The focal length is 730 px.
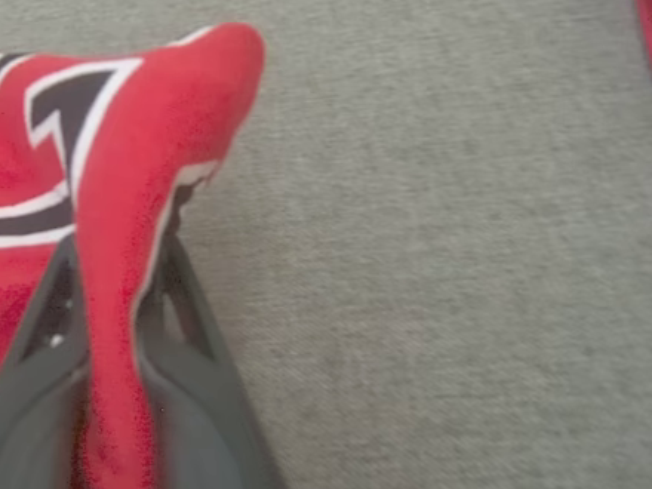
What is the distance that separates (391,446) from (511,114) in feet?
0.27

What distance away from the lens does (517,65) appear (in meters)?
0.18

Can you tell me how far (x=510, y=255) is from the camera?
0.502ft

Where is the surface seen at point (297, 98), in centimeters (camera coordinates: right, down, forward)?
(-0.7, -3.5, 17.9)

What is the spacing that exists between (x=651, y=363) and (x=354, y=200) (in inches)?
2.35

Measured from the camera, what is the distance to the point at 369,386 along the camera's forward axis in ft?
0.44

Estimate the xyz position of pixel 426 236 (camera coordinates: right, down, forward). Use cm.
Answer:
(1.9, -0.2, 15.5)

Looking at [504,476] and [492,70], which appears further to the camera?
[492,70]

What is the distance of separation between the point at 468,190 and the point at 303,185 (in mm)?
34

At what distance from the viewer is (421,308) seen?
14.5 centimetres

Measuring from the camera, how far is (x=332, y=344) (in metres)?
0.14

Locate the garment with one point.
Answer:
(113, 234)

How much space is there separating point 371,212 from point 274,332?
35 millimetres

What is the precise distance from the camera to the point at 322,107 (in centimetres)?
17.7

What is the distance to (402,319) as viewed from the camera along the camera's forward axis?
143mm

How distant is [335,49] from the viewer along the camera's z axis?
0.625ft
